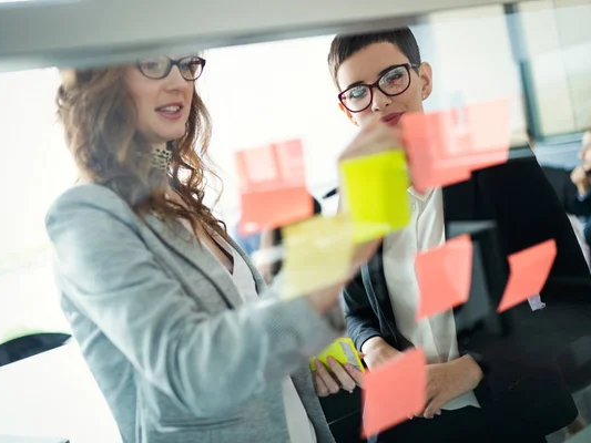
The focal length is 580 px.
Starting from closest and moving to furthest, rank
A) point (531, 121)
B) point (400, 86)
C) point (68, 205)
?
1. point (68, 205)
2. point (400, 86)
3. point (531, 121)

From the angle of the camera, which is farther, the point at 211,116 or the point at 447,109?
the point at 447,109

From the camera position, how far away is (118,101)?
64cm

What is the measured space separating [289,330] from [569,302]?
0.72m

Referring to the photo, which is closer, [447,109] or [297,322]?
[297,322]

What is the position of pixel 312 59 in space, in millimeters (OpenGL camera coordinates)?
(23, 223, -802)

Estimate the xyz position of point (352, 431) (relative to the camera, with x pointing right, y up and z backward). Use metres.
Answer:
(0.08, -0.31, -0.88)

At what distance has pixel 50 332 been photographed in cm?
64

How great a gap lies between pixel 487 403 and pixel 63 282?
74 centimetres

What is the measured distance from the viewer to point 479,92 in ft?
3.26

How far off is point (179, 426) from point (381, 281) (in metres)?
0.36

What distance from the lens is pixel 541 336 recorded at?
1.09 m

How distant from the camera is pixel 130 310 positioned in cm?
62

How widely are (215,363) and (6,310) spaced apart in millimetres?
228

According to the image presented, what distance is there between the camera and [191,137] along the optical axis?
2.34 feet

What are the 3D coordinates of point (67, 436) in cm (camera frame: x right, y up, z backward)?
(-26, -24, -66)

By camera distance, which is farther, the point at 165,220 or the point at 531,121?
the point at 531,121

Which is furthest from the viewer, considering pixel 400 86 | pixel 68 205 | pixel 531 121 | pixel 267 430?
pixel 531 121

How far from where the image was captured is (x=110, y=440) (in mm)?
697

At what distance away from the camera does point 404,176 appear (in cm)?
82

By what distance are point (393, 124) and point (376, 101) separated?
0.17 ft

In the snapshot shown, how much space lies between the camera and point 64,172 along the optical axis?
2.06 ft

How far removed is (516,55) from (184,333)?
2.60 feet
